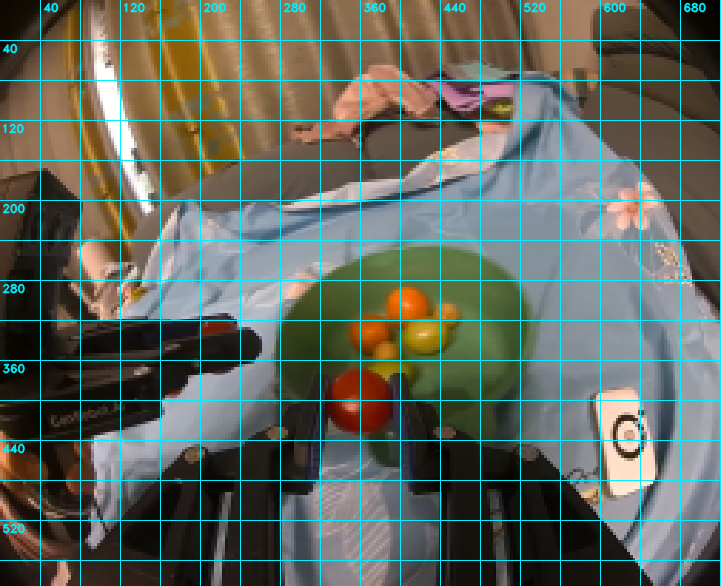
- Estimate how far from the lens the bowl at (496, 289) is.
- Its depth is about 22.7 centimetres.
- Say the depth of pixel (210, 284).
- I'd estimate 47.9 centimetres.
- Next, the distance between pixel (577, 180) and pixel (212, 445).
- I'd say 74.5 centimetres.
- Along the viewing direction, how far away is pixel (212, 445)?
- It's roughly 24.3 centimetres from the lens.
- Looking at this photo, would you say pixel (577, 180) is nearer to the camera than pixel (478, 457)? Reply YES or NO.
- NO.
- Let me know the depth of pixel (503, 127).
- It's roughly 48.0 centimetres from the lens.
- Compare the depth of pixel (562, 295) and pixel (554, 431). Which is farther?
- Pixel (562, 295) is more distant.
